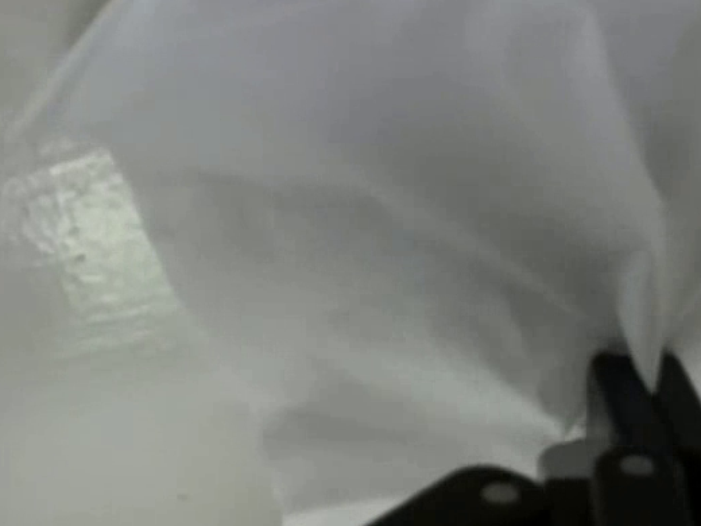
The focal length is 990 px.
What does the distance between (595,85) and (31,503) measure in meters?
0.124

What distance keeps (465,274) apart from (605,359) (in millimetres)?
27

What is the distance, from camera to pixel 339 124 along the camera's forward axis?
148mm

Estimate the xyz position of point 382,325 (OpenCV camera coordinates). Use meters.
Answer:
(0.005, 0.010, 0.163)

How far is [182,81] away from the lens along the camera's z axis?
0.144m

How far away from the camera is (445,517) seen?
114 millimetres

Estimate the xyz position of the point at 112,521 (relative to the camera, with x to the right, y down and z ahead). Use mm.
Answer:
(-44, 48, 189)

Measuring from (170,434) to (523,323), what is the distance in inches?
2.57

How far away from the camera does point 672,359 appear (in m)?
0.157

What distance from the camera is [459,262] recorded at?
157 millimetres

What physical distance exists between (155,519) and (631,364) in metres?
0.093

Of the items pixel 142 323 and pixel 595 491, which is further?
pixel 142 323

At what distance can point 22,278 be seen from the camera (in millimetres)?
160

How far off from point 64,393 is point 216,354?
2.7 cm

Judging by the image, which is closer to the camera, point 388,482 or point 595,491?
point 595,491

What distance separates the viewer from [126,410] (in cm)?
17.4

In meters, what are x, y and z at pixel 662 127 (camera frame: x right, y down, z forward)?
(0.047, -0.021, 0.146)

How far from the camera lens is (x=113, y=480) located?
0.601ft

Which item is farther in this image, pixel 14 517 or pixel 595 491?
pixel 14 517

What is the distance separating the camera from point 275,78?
0.144 m
